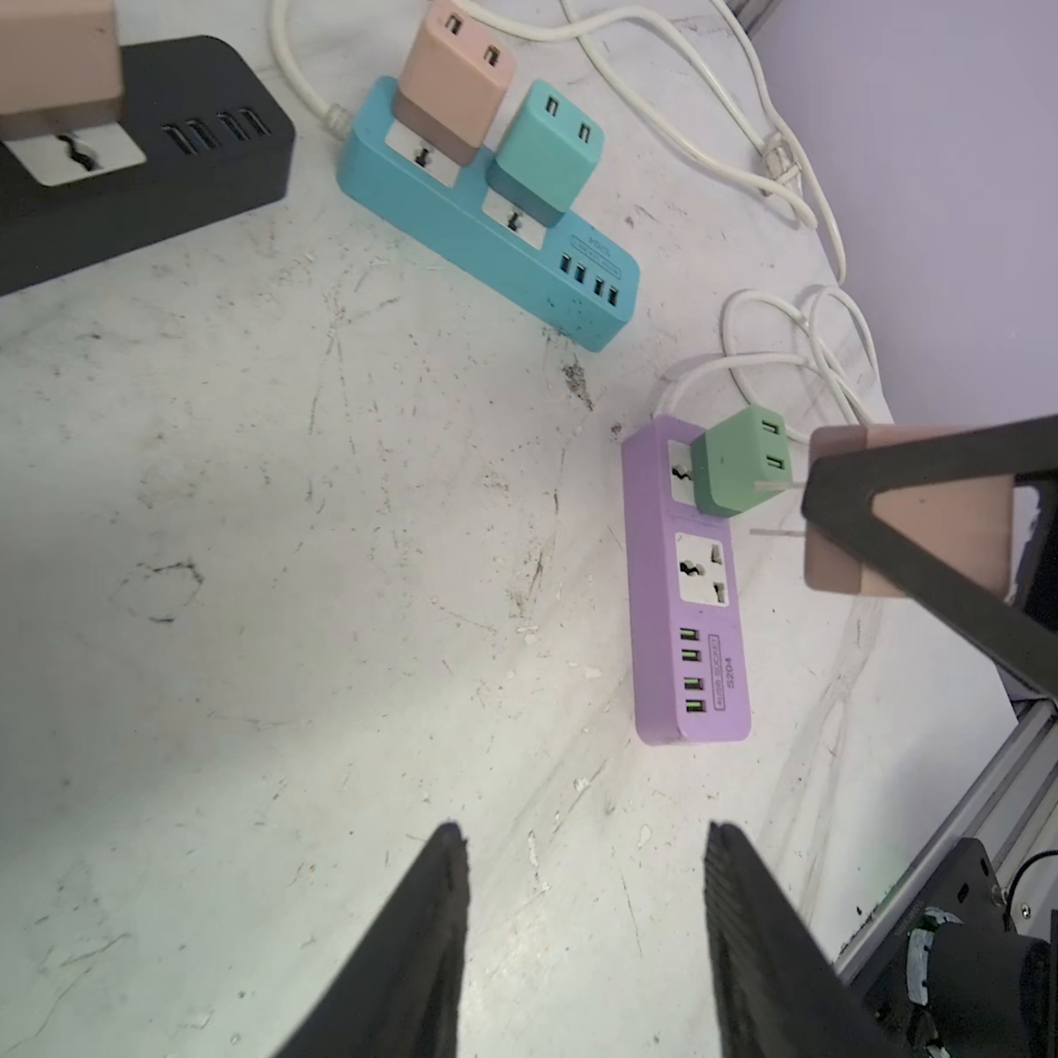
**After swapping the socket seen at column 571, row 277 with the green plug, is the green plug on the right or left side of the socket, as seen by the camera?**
left

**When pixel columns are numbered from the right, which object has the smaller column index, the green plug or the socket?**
the green plug

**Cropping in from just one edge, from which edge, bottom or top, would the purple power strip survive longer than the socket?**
top

